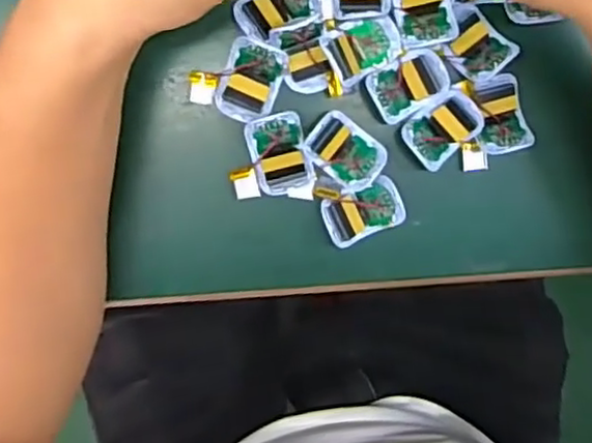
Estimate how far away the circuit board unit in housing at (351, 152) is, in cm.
37.8
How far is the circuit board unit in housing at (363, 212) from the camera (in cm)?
38.4
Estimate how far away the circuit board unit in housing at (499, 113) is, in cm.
38.8
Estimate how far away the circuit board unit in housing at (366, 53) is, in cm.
37.2
